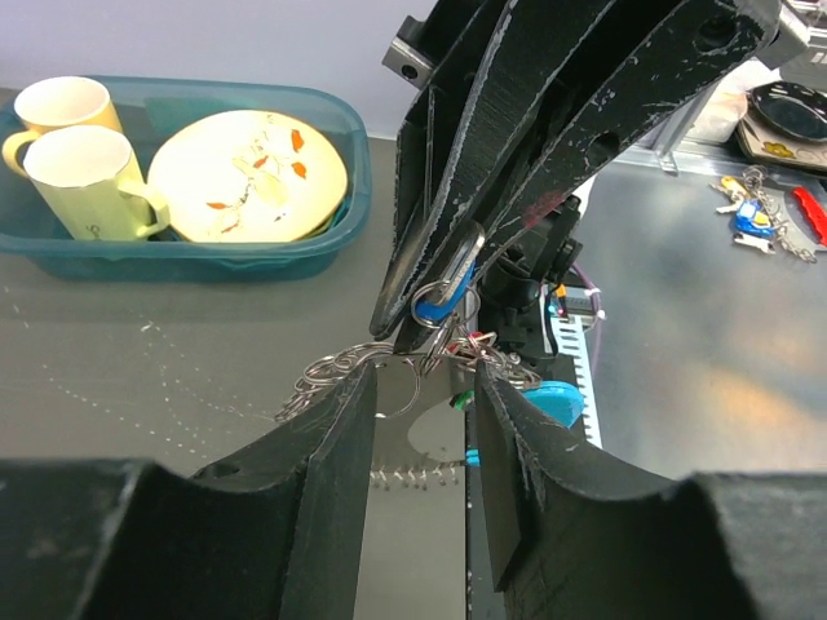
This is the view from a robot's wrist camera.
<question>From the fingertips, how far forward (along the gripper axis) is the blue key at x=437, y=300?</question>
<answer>0.011 meters</answer>
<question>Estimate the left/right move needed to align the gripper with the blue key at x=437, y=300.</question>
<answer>Right: 0.004 meters</answer>
